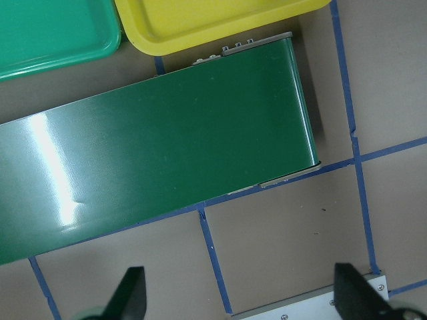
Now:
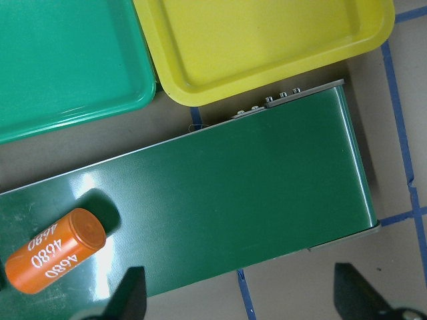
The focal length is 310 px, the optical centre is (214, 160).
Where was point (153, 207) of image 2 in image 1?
[119, 146]
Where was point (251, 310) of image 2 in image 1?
[212, 246]
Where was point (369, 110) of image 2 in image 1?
[318, 65]
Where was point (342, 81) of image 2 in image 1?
[290, 33]
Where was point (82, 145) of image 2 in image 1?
[50, 93]
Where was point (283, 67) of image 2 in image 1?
[240, 20]
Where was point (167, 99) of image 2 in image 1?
[132, 49]
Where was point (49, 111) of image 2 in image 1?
[17, 58]
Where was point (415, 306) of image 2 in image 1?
[354, 242]
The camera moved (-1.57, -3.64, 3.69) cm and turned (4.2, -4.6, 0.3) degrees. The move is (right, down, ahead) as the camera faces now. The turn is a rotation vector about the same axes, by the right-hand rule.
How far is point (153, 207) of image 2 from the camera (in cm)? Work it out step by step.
Same point in image 1: (119, 146)
Lens distortion: small
With the camera's turn undone = (119, 146) rotated by (-4.2, 4.6, -0.3) degrees = (146, 169)
Disparity in y = 169 − 207 = -38 px
Pixels from centre = 169 − 160 = 9 px
Depth = (focal length × move down − pixels from centre × move ahead) ÷ disparity = (310 × (-3.64) − 9 × 3.69) ÷ (-38) = (-1128.4 − 33.21) ÷ (-38) = -1161.61 ÷ (-38) = 30.6 cm
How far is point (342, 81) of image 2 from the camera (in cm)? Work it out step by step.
Same point in image 1: (290, 33)
Lens distortion: small
With the camera's turn undone = (290, 33) rotated by (-4.2, 4.6, -0.3) degrees = (314, 56)
Disparity in x = 314 − 342 = -28 px
Pixels from centre = 314 − 214 = 100 px
Depth = (focal length × move right − pixels from centre × move ahead) ÷ disparity = (310 × (-1.57) − 100 × 3.69) ÷ (-28) = (-486.7 − 369) ÷ (-28) = -855.7 ÷ (-28) = 30.6 cm
